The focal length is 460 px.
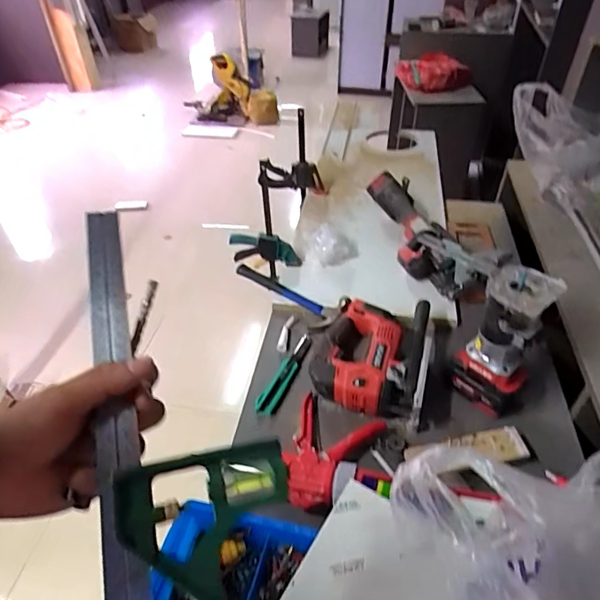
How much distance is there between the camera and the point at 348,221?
1201 mm

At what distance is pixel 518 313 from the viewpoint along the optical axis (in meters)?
0.64

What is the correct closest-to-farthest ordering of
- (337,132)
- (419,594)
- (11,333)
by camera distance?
1. (419,594)
2. (337,132)
3. (11,333)

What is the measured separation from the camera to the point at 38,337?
7.331 ft

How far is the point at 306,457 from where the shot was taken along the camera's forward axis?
27.68 inches

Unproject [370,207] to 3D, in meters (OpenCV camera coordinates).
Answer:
(0.189, -0.249, 1.235)

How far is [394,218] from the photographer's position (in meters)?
1.19

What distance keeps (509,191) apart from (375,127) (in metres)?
0.57

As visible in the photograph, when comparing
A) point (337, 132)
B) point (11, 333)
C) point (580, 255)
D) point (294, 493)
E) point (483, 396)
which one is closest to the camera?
point (294, 493)

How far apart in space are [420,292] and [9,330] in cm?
204.5

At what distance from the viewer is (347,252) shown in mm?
1067

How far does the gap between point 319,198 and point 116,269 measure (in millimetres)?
1018

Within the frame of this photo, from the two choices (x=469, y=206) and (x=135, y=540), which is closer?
(x=135, y=540)

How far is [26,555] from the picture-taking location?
0.95 metres

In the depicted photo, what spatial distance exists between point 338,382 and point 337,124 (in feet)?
4.00

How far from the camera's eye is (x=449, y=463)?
17.05 inches

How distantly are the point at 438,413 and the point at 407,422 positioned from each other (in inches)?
4.04

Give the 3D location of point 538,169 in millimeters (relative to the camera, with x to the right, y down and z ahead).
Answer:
(627, -344, 1207)

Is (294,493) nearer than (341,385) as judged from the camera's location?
Yes

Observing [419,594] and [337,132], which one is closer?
[419,594]

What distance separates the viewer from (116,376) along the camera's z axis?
28.6 centimetres

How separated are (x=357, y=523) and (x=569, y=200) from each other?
90.8cm

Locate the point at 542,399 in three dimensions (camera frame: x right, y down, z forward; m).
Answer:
(0.429, 0.176, 0.813)
